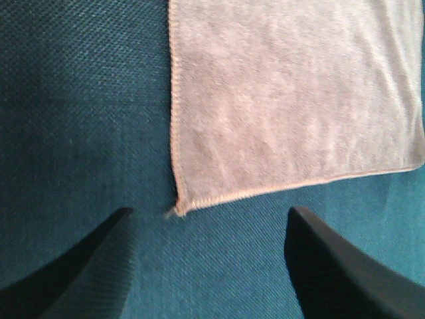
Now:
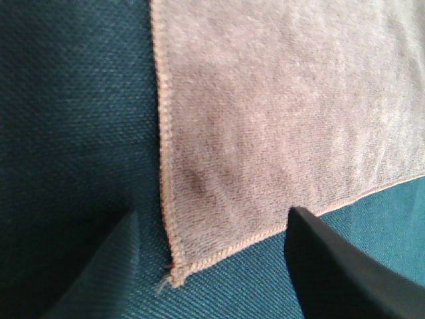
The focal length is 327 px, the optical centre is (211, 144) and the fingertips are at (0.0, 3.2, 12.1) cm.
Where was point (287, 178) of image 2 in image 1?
[269, 150]
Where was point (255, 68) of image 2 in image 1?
[243, 61]
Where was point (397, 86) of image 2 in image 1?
[365, 90]
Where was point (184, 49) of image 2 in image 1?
[190, 41]
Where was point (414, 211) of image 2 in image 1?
[387, 203]
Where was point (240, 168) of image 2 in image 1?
[230, 135]
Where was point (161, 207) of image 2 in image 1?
[171, 153]
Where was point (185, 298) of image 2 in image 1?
[187, 230]
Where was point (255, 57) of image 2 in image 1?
[243, 53]
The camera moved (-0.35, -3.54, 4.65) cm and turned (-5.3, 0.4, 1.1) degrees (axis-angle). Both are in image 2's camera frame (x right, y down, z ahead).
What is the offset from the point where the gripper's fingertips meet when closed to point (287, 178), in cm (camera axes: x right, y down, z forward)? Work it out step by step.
In image 1: (269, 150)
Lens distortion: small
Without the rotation = (269, 150) rotated by (5.3, -0.4, -1.1) degrees = (267, 119)
Shift in y = 119 - 178 = -59 px
Pixels from centre = 119 - 144 = -25 px
Depth = (focal length * move down - pixels from centre * move ahead) / shift = (327 * (-3.54) - (-25) * 4.65) / (-59) = (-1157.58 - (-116.25)) / (-59) = -1041.33 / (-59) = 17.6 cm
Right of the camera = (x - centre x) * depth / focal length = (287 - 211) * 17.6 / 327 = 4.1 cm
Down from the camera = (y - centre y) * depth / focal length = (178 - 144) * 17.6 / 327 = 1.8 cm
Offset = (right, down, depth) - fingertips = (4.1, 1.8, 17.6) - (0.0, 3.2, 12.1) = (4.1, -1.4, 5.5) cm
Between the fingers? no
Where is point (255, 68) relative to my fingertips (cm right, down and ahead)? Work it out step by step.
In image 1: (243, 61)
Lens distortion: small
Without the rotation = (243, 61) rotated by (5.3, -0.4, -1.1) degrees = (240, 27)
Shift in y = 27 - 68 = -41 px
Pixels from centre = 27 - 144 = -117 px
Depth = (focal length * move down - pixels from centre * move ahead) / shift = (327 * (-3.54) - (-117) * 4.65) / (-41) = (-1157.58 - (-544.05)) / (-41) = -613.53 / (-41) = 15.0 cm
Right of the camera = (x - centre x) * depth / focal length = (255 - 211) * 15.0 / 327 = 2.0 cm
Down from the camera = (y - centre y) * depth / focal length = (68 - 144) * 15.0 / 327 = -3.5 cm
Offset = (right, down, depth) - fingertips = (2.0, -3.5, 15.0) - (0.0, 3.2, 12.1) = (2.0, -6.7, 2.9) cm
Between the fingers? no
